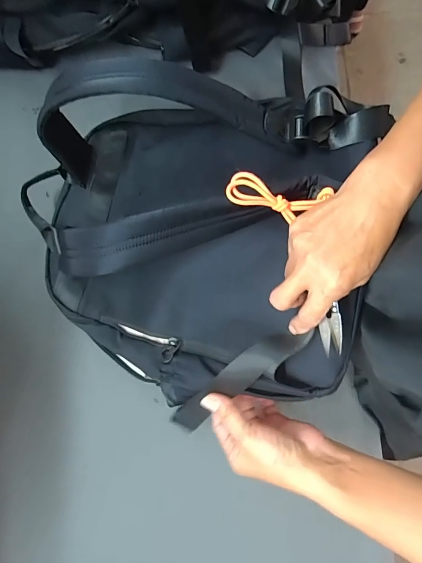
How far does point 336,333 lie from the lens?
271mm

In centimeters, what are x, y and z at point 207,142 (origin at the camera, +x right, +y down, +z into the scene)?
(-0.4, -16.4, 38.7)

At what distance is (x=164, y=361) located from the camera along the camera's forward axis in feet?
1.194

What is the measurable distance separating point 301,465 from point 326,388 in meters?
0.063

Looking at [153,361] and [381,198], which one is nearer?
[381,198]

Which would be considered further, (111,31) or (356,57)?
(356,57)

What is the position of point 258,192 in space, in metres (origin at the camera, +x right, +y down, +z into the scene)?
(0.041, -0.077, 0.282)

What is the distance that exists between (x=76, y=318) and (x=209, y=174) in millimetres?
229

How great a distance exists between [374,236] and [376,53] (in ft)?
4.993

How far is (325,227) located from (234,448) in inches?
8.34

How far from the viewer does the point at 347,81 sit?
4.337 ft

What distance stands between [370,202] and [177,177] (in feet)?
0.811

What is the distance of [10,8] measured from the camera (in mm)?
446

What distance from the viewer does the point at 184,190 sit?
416 millimetres

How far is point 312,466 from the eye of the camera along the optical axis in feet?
0.917

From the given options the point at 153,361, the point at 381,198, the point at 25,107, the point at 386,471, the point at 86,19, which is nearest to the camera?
the point at 381,198

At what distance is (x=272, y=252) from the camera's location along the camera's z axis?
328mm

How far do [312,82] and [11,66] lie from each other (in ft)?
1.478

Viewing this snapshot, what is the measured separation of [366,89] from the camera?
1344 millimetres

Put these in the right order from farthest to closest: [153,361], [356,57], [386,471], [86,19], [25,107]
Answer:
1. [356,57]
2. [25,107]
3. [86,19]
4. [153,361]
5. [386,471]

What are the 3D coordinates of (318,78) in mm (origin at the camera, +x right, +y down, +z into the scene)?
(167, -314, 494)

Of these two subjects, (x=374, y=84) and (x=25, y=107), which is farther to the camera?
(x=374, y=84)

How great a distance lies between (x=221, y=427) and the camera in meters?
0.338
